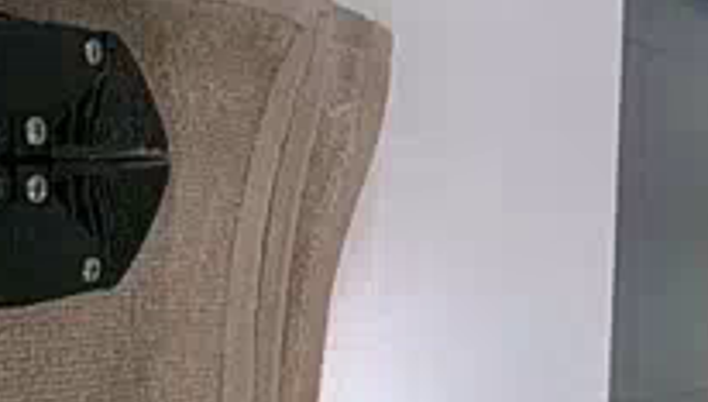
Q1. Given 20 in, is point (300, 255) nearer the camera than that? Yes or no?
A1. yes

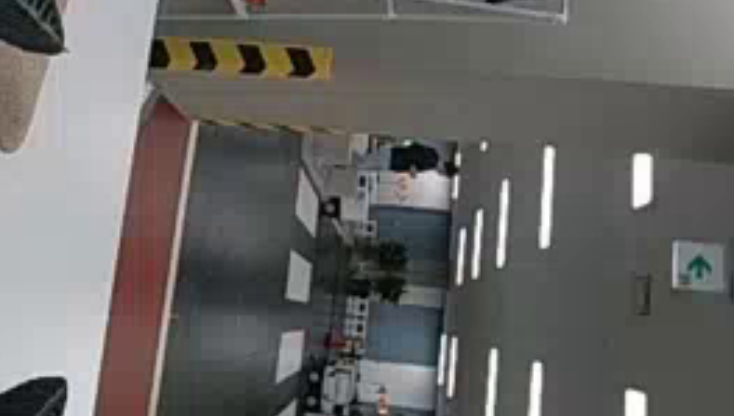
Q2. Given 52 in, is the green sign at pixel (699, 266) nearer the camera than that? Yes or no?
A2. no

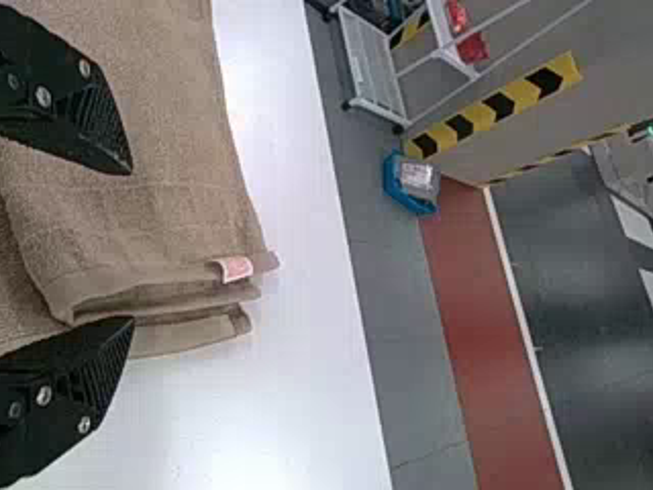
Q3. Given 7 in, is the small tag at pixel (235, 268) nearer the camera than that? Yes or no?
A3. no

